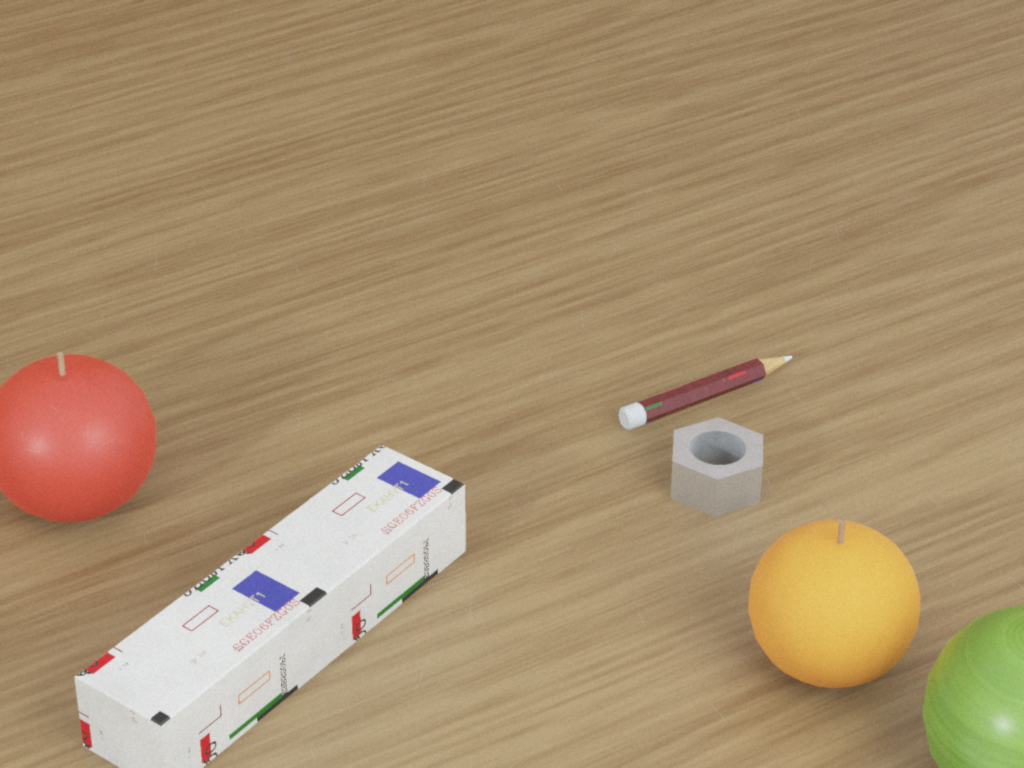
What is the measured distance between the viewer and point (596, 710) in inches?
39.77

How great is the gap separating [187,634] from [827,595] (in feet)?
0.801

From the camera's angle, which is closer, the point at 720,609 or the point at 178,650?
the point at 178,650

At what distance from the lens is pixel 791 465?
44.80 inches

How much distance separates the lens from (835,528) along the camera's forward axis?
1.006 metres

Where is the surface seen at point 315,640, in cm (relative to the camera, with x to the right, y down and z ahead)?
(-7.7, 10.1, 101.6)

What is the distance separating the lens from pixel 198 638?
3.241 feet

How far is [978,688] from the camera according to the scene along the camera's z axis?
3.041 ft

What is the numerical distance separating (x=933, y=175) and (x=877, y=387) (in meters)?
0.194

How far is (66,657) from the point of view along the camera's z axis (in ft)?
3.392

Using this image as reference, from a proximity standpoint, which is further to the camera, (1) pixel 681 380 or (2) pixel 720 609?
(1) pixel 681 380

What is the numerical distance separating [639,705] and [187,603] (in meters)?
0.180

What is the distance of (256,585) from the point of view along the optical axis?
1.013 m

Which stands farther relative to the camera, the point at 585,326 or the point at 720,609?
the point at 585,326

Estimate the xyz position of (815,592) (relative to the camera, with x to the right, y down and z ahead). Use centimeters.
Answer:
(11.5, 7.9, 98.5)

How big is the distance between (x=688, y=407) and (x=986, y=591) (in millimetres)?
172

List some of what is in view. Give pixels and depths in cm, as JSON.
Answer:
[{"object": "pencil", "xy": [698, 391], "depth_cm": 116.8}, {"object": "nut", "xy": [717, 466], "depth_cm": 110.4}]

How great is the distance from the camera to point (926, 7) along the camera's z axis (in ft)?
4.886
